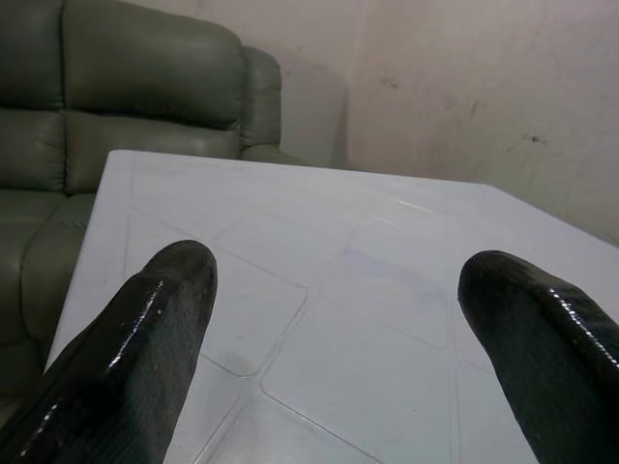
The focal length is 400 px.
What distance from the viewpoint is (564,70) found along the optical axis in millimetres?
881

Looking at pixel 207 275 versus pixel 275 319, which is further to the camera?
pixel 275 319

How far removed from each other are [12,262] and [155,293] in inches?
34.97

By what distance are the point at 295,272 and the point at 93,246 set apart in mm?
166

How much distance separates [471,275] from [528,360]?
2.6cm

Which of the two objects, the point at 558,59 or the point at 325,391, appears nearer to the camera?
the point at 325,391

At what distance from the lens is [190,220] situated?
1.311 ft

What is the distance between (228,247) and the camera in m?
0.36

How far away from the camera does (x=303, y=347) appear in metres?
0.26

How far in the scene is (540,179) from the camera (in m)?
0.92

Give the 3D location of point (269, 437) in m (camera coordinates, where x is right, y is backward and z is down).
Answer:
(-0.022, -0.189, 0.100)

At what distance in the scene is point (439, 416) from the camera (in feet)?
0.74

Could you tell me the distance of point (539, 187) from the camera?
92.7 cm

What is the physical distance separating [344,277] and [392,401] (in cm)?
14.1

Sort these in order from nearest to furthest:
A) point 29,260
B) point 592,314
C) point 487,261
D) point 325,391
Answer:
point 592,314 < point 487,261 < point 325,391 < point 29,260

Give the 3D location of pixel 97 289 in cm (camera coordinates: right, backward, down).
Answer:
(-14.6, -26.2, 3.9)

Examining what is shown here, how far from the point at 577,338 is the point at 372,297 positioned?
0.900ft

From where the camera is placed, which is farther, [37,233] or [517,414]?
[37,233]

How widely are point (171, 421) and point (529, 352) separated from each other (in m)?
0.07

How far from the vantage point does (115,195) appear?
42.1 cm

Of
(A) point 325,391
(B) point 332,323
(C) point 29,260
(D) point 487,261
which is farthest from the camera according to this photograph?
(C) point 29,260

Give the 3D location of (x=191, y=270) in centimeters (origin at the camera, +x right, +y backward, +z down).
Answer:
(-2.7, -8.5, 0.8)

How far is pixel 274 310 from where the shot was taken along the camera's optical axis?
286mm
